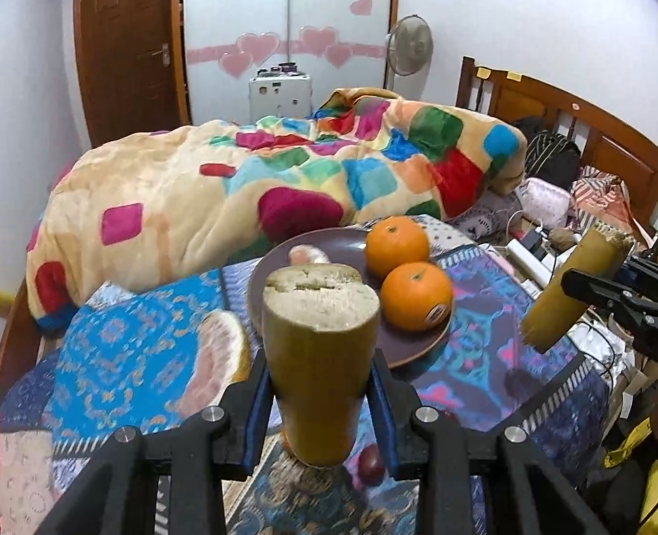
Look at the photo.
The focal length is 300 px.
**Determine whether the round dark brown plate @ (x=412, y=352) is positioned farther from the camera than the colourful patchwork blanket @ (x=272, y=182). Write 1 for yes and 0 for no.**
0

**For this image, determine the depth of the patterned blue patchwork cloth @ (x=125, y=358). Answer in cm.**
It's 22.4 cm away.

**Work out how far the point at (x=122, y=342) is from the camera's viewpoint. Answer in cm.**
Roughly 23.6 cm from the viewpoint.

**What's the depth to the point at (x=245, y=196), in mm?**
471 mm from the camera.

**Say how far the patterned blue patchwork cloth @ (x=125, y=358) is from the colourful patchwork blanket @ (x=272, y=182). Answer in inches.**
Straight line: 14.2 in.

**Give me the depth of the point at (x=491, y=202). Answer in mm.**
Maybe 706 mm.

